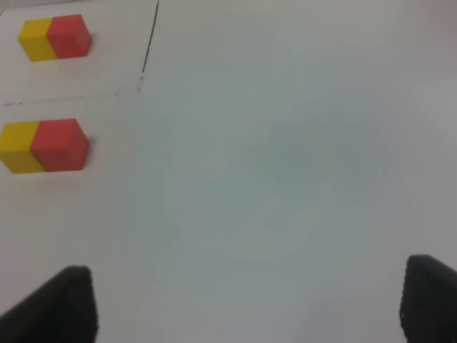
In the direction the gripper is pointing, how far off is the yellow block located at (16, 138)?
~34.1 centimeters
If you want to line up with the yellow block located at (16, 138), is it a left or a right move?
left
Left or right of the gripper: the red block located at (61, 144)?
left
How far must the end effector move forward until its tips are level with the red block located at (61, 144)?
~32.2 centimeters
